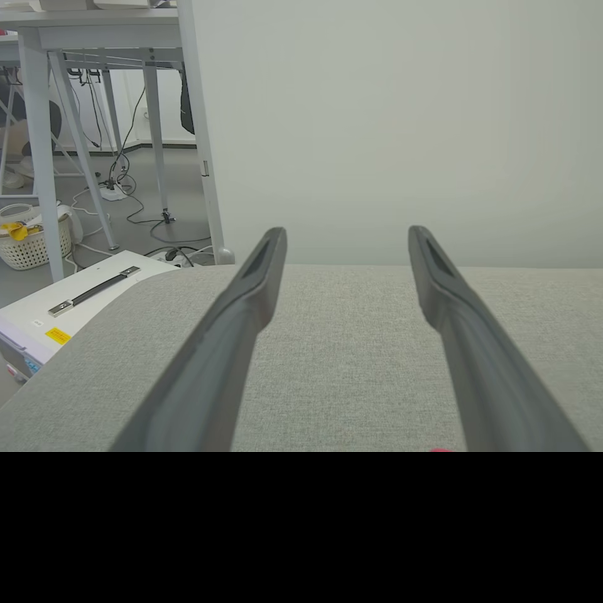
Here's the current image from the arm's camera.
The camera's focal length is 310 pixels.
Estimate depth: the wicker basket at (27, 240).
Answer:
about 103.7 cm
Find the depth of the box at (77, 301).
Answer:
about 67.9 cm
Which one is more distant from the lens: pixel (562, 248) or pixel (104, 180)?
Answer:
pixel (104, 180)
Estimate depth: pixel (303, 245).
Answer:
about 61.6 cm
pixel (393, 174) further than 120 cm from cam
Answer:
no
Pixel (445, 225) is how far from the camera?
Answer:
about 55.9 cm
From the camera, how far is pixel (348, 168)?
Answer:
about 53.7 cm
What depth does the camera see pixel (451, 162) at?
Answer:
about 50.9 cm
